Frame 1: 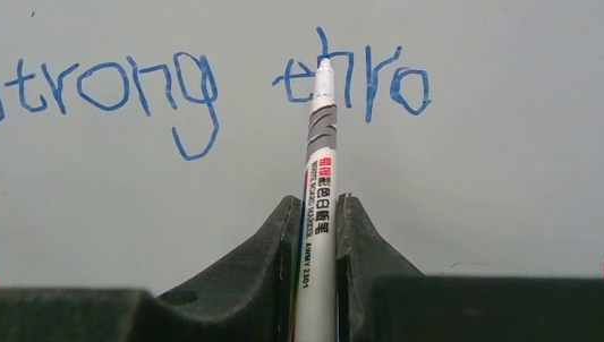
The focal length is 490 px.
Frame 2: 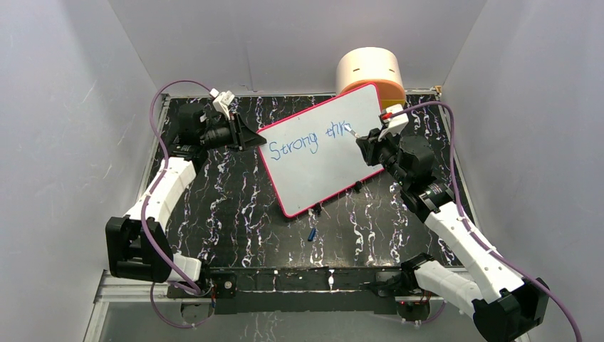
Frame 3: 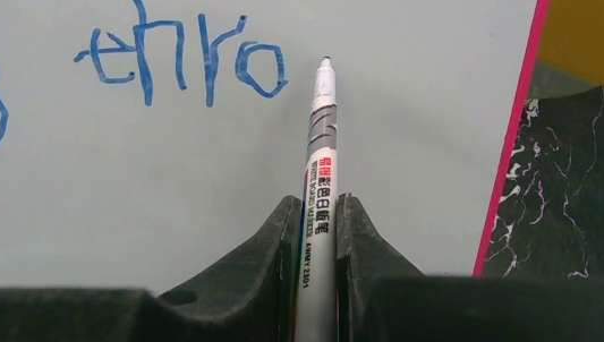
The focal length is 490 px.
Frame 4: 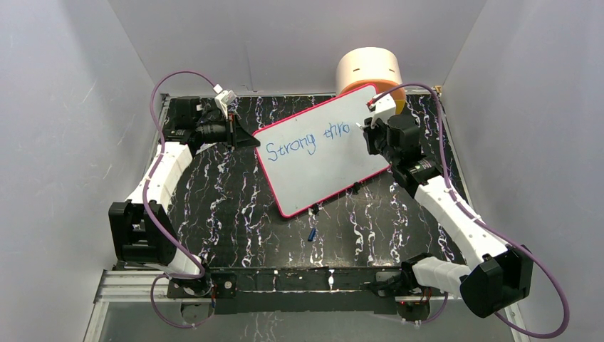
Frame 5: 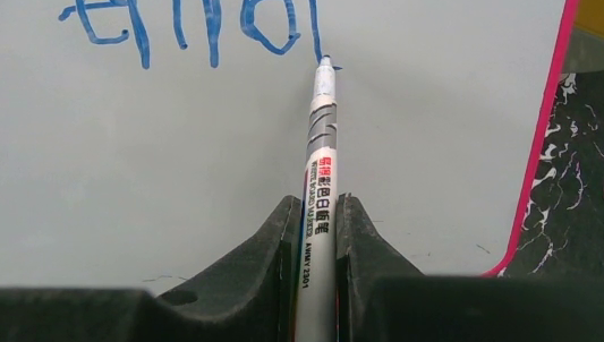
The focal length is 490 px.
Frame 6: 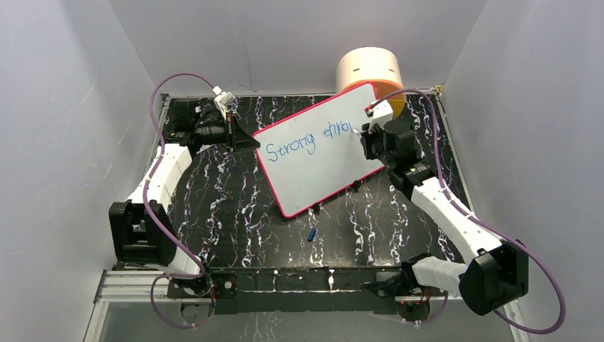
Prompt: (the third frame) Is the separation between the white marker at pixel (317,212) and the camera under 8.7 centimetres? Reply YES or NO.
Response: NO

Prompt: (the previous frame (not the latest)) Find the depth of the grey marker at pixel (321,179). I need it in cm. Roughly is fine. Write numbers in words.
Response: fourteen centimetres

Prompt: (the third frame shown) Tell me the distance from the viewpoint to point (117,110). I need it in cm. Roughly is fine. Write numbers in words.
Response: twenty-three centimetres

